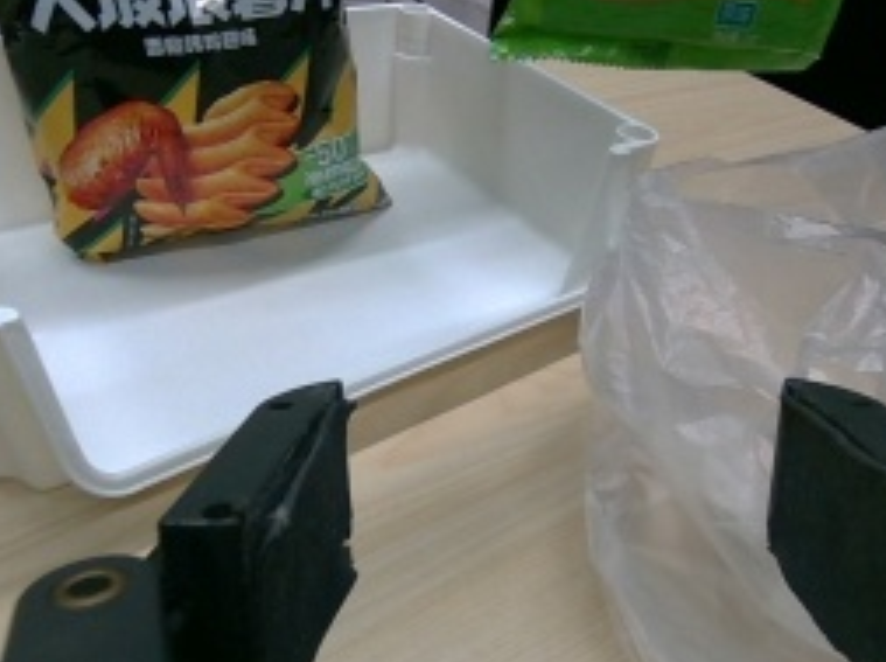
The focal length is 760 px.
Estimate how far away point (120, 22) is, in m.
0.27
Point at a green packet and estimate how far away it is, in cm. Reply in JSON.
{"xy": [614, 12], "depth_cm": 23.2}
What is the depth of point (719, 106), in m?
0.60
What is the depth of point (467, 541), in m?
0.26
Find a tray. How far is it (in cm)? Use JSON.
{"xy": [85, 369], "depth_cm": 28.9}
